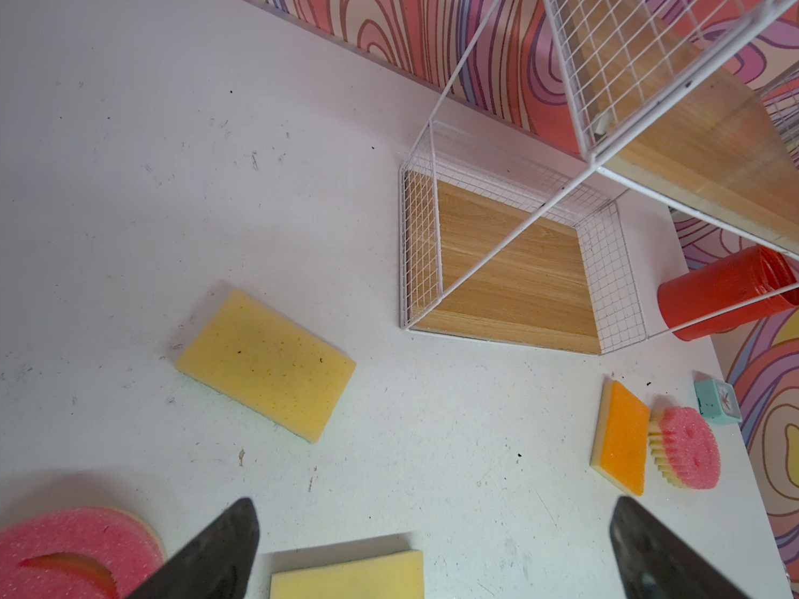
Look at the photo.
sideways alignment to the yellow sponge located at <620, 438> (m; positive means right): 0.236
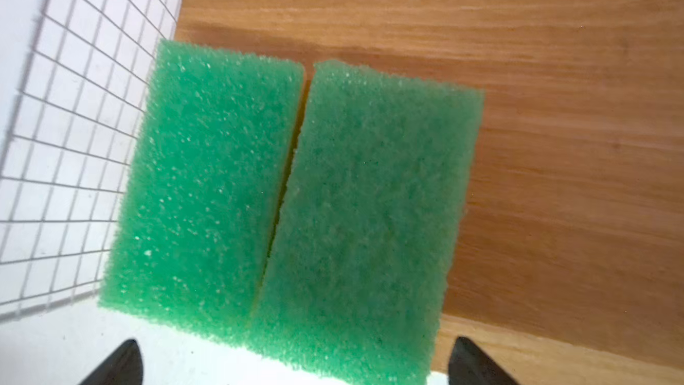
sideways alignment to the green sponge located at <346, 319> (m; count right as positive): 0.020
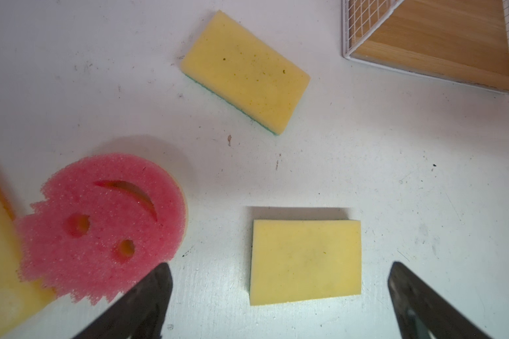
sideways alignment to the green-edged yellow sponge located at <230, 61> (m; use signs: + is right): -0.048
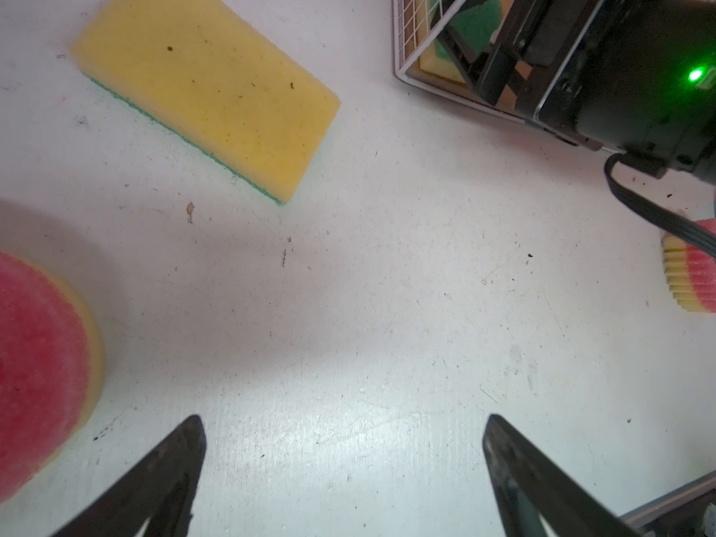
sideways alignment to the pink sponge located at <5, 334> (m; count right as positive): -0.118
